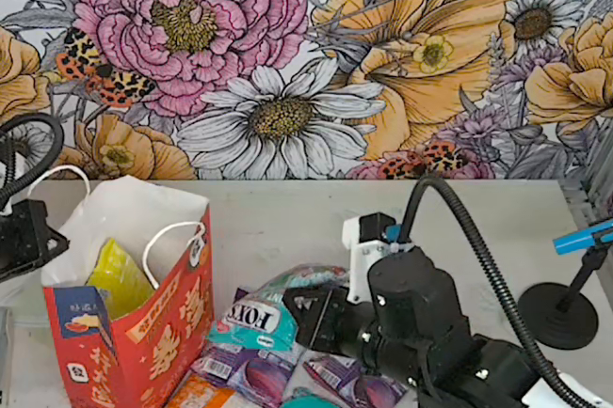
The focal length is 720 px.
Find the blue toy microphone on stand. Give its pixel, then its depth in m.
(555, 316), 1.049 m
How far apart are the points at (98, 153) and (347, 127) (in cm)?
42.7
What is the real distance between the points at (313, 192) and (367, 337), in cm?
62.1
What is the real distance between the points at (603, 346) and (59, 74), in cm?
90.8
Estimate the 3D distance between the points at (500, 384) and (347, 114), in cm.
69.6
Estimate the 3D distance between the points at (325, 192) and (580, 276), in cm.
43.1
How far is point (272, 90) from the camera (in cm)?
113.1
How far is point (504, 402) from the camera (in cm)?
54.7
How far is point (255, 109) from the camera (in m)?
1.158
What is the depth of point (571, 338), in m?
1.037
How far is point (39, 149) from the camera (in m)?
1.223
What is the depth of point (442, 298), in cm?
57.6
